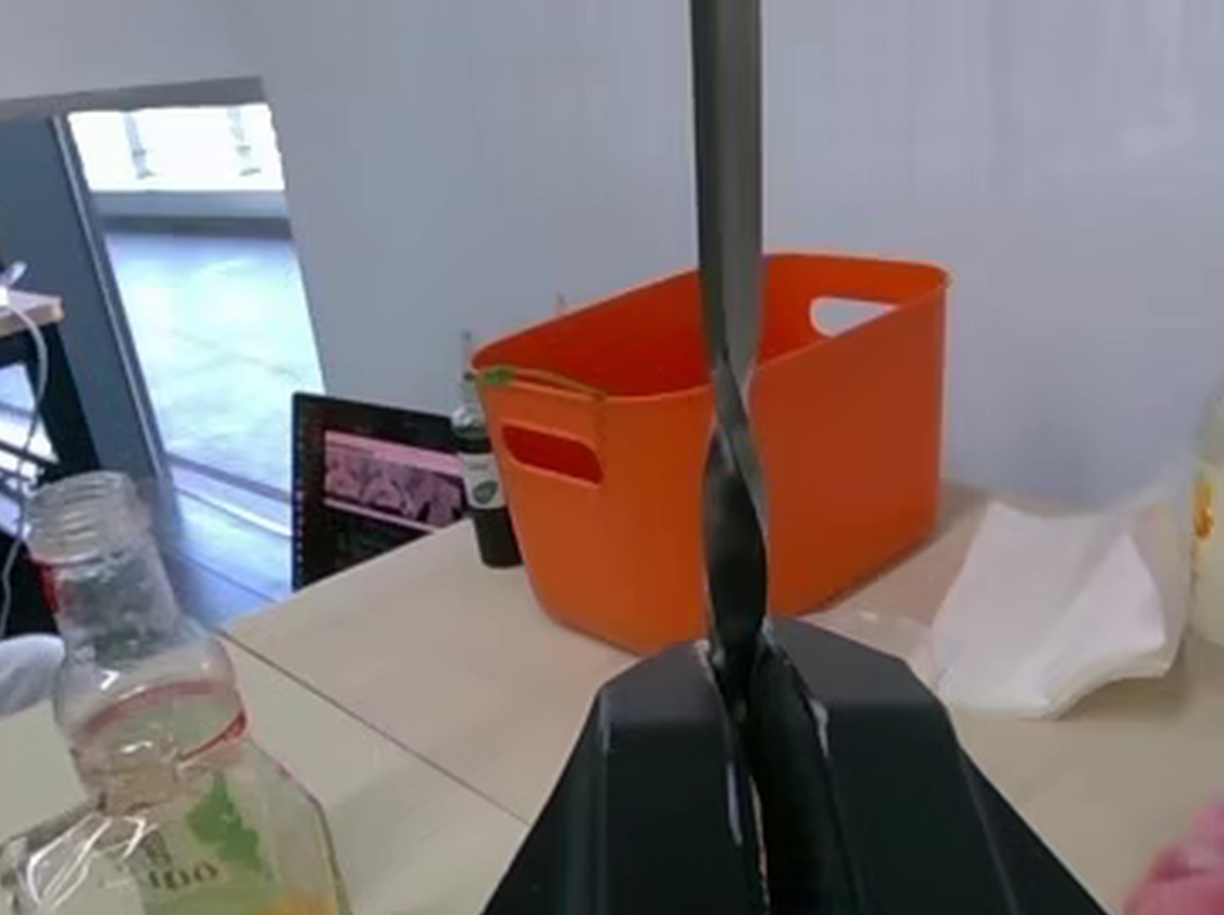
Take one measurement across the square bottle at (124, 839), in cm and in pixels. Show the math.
Physical span ~ 8.1 cm
Endpoints: (12, 889), (285, 770)
Apparent span = sqrt((285 - 12)**2 + (889 - 770)**2) = 298 px
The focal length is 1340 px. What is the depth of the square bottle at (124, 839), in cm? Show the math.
Distance = focal length * physical span / apparent span = 1340 * 8.1 / 298 = 36.4 cm
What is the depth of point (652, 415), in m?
0.60
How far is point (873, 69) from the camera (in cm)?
92.0
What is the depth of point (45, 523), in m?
0.42
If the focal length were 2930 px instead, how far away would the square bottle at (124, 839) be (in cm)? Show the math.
Distance = focal length * physical span / apparent span = 2930 * 8.1 / 298 = 79.6 cm
